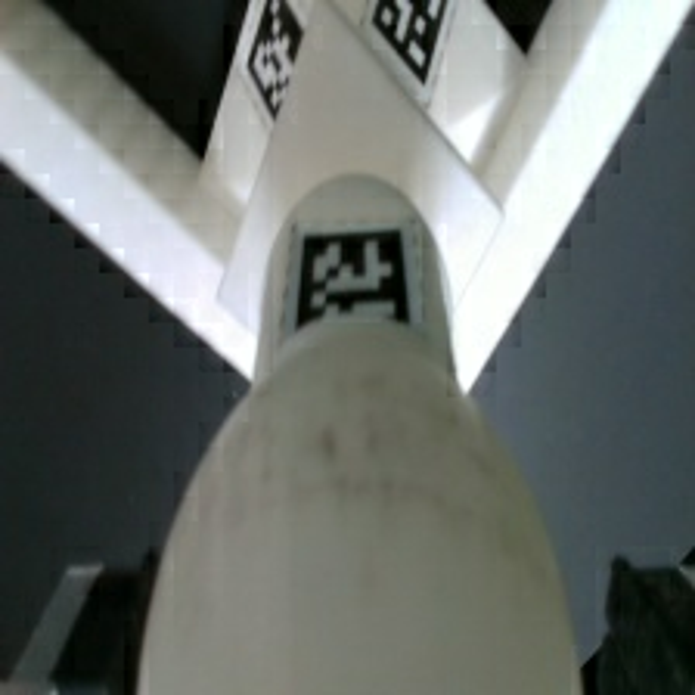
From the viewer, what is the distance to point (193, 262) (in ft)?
0.559

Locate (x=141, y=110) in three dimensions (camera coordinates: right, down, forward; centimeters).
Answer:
(-7.7, -4.8, 18.0)

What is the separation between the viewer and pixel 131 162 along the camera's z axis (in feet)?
0.539

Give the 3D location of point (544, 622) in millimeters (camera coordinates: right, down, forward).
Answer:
(22, 18, 55)

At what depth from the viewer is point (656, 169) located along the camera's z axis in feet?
0.613

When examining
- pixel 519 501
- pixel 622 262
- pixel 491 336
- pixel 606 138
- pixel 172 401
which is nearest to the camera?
pixel 519 501

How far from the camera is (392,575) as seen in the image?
4.9cm

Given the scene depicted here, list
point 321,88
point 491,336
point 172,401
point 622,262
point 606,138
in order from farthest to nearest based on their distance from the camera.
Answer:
1. point 172,401
2. point 622,262
3. point 491,336
4. point 606,138
5. point 321,88

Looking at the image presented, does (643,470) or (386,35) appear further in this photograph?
(643,470)

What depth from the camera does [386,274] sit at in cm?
7.7

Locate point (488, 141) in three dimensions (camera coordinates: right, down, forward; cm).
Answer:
(4.8, -4.0, 17.2)

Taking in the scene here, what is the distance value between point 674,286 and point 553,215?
0.080 m

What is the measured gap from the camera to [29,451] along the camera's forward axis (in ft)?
0.784

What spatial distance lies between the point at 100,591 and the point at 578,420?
0.674 ft

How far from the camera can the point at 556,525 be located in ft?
0.807

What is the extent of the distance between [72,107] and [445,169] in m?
0.120

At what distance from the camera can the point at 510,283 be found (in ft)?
0.552

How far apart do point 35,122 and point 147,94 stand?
0.125ft

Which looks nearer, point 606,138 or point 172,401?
point 606,138

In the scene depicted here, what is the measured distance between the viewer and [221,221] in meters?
0.179

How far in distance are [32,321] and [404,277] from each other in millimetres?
203

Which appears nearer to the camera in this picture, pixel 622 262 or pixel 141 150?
pixel 141 150

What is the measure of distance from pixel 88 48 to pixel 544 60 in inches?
6.24
